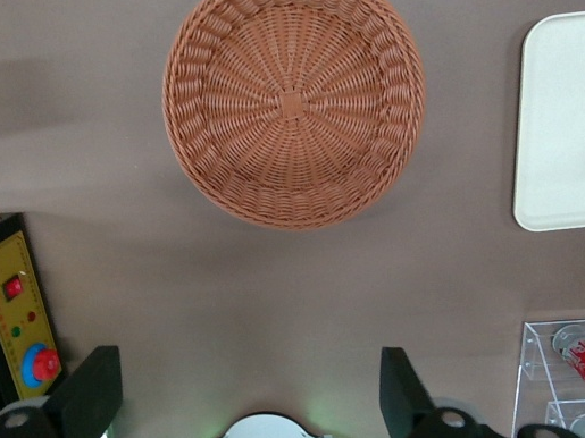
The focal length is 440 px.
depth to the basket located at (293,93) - 52.4 cm
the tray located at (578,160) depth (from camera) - 55.9 cm
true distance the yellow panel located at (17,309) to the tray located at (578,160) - 74.7 cm
